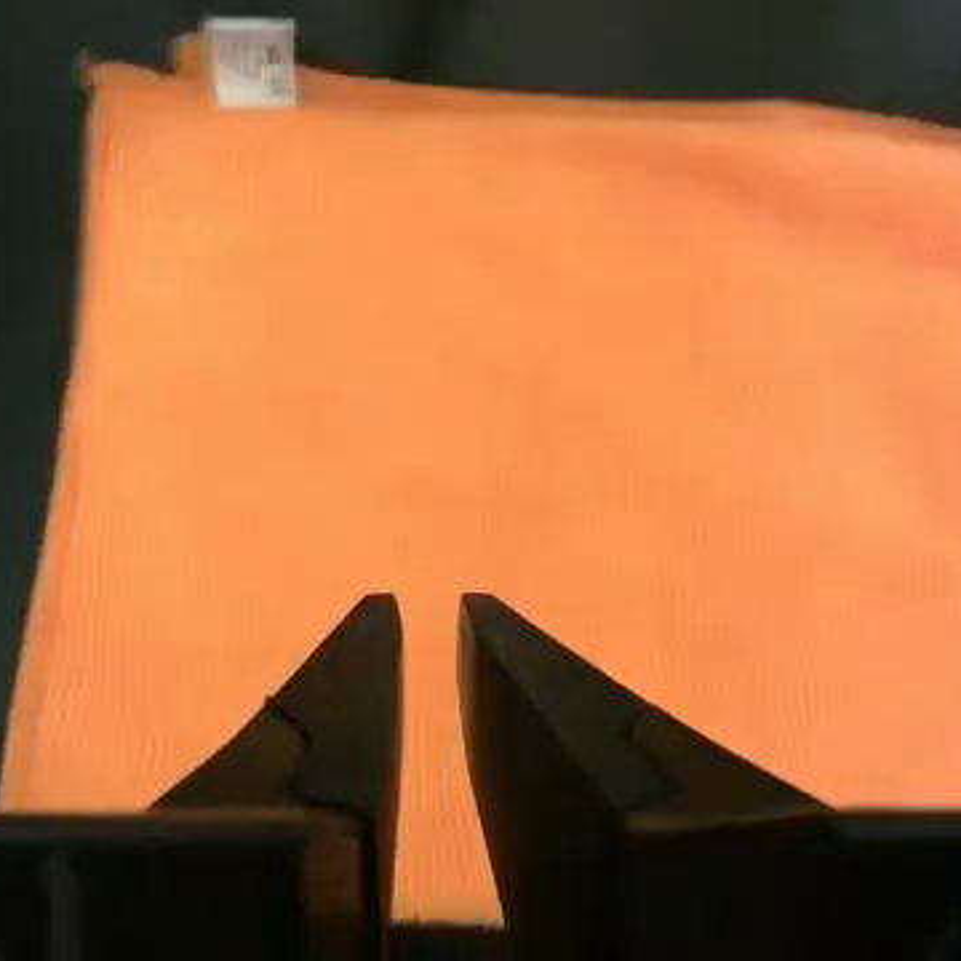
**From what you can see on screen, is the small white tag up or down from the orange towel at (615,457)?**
Up.

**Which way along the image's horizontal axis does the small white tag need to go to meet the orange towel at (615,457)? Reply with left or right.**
Right.

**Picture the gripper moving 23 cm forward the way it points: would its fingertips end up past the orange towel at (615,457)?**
Yep.

